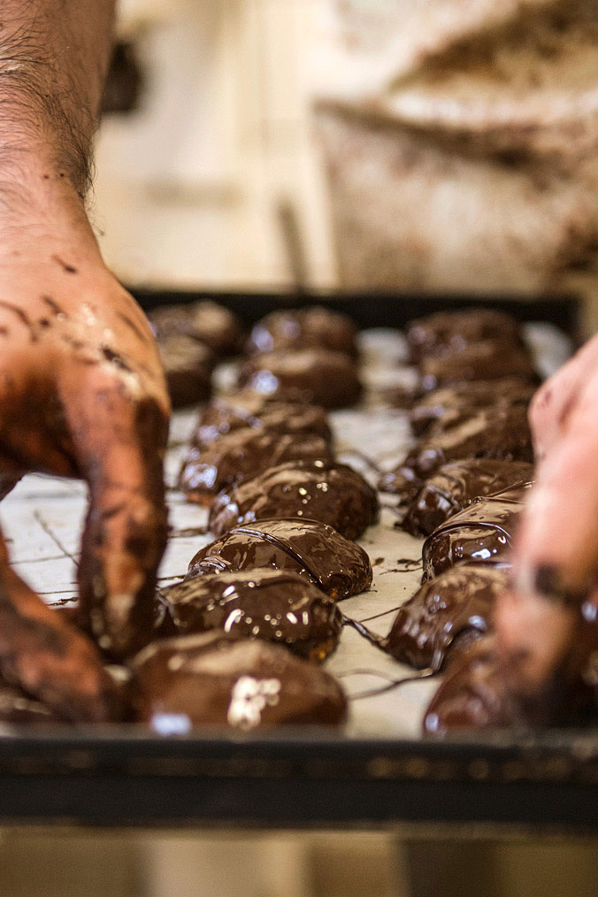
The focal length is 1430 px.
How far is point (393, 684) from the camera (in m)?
0.455
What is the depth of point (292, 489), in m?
0.593
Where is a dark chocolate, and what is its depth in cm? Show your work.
Location: (230, 685)
Endpoints: (134, 678), (343, 695)
Size in pixels = √((343 − 134)² + (695 − 678)²) = 210 px
Actual size ≈ 6.0 cm
Distance from the camera = focal length × actual size ÷ size in pixels = 1430 × 6.0 ÷ 210 = 40.9 cm
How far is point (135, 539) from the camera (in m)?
0.400
